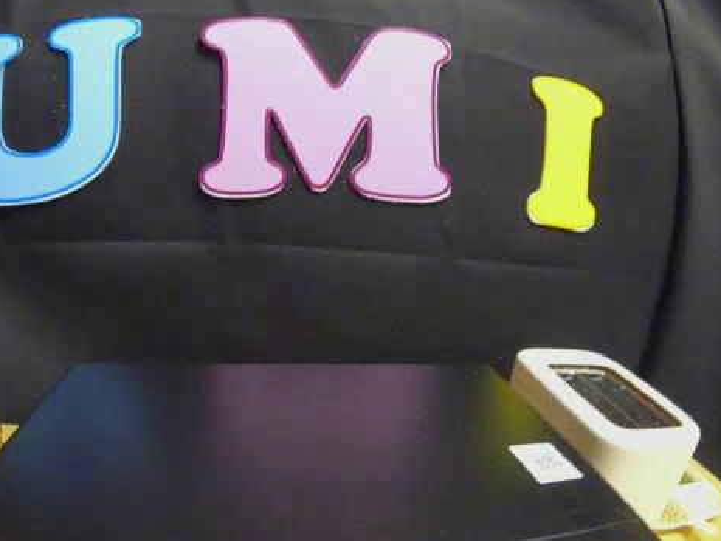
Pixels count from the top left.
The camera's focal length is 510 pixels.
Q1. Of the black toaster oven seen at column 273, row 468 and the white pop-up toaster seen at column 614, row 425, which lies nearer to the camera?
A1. black toaster oven

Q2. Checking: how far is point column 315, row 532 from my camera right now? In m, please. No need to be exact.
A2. 0.17

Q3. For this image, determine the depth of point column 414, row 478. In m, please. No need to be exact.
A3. 0.21

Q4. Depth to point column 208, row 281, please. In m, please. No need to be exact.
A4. 0.67

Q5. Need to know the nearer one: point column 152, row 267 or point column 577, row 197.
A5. point column 152, row 267

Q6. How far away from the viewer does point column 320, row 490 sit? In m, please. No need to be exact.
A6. 0.19

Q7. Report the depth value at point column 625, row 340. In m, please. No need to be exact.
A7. 0.92

